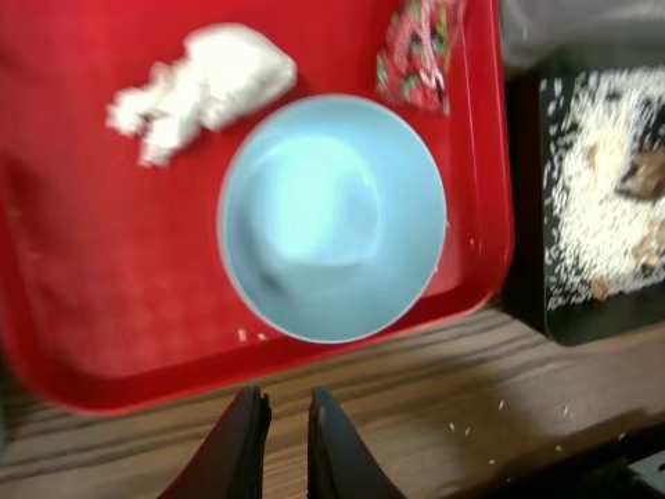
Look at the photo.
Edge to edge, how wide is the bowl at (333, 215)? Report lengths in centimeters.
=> Maybe 11.8 cm.
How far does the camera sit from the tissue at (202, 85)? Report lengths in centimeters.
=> Estimated at 20.6 cm.
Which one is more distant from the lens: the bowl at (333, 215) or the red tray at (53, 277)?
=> I'd go with the bowl.
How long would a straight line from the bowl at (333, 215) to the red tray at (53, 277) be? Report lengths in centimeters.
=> I get 15.3 cm.
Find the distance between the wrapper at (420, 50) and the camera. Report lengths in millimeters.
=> Approximately 265 mm.
